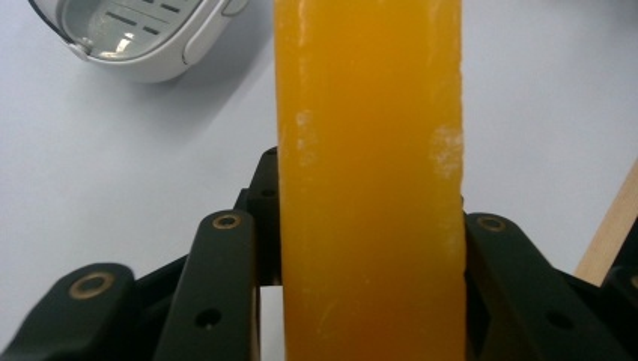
How far from the camera would you say the white oval slotted dish at (142, 33) is?
A. 0.124 metres
B. 0.088 metres
C. 0.174 metres
D. 0.063 metres
=> C
How far back from the lens is the orange soap bar at (369, 172)?
A. 0.067 metres
B. 0.118 metres
=> A
how far away is point (566, 87) from the camera in this shot
A. 0.231 metres
B. 0.107 metres
=> A
So how far away from us is point (9, 125) in this picture?
A. 0.118 metres
B. 0.201 metres
C. 0.343 metres
=> B
